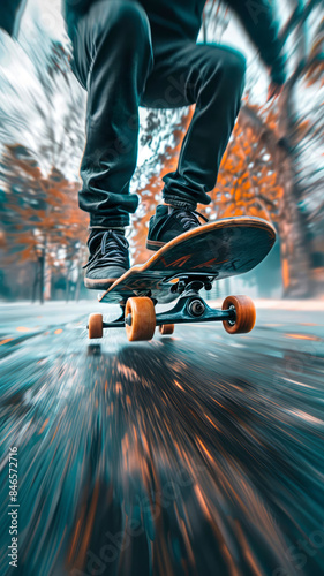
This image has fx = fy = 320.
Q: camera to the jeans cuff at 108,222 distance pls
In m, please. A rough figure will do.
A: That's 0.82 meters.
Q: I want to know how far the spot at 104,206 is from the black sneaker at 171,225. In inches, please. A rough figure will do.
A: It's about 7 inches.
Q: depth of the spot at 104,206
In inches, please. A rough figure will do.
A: Depth: 32 inches.
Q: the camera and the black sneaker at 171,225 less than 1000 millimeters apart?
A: Yes
